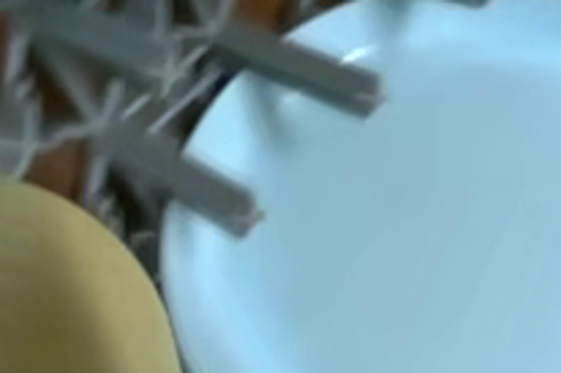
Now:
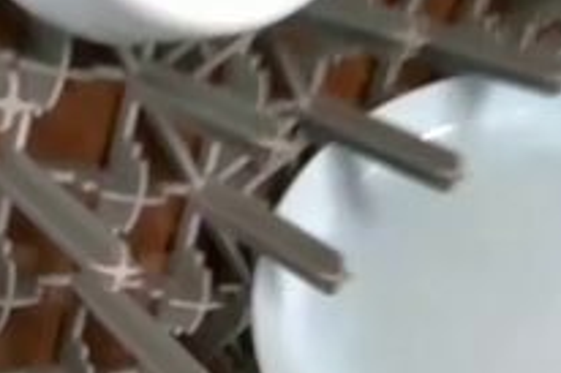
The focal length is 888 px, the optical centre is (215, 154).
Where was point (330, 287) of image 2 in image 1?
[242, 229]
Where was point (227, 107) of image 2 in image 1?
[118, 37]
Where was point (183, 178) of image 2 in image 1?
[79, 118]
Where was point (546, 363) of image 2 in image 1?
[480, 298]
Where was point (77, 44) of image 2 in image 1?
out of view
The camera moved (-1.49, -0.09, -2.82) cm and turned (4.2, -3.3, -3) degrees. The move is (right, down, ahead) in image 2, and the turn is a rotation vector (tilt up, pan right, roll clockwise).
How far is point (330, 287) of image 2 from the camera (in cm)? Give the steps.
Match in image 1: (242, 229)
Lens distortion: small
With the camera's turn undone = (242, 229) rotated by (-4.2, 3.3, 3) degrees = (288, 298)
Disparity in x = 288 - 330 = -42 px
Pixels from centre = 288 - 215 = 73 px
Depth = (focal length * move right - pixels from centre * move ahead) / disparity = (888 * (-1.49) - 73 * (-2.82)) / (-42) = (-1323.12 - (-205.86)) / (-42) = -1117.26 / (-42) = 26.6 cm
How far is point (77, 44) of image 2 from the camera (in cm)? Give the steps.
Match in image 1: out of view, so can't triangulate
Depth by eye: about 28.0 cm
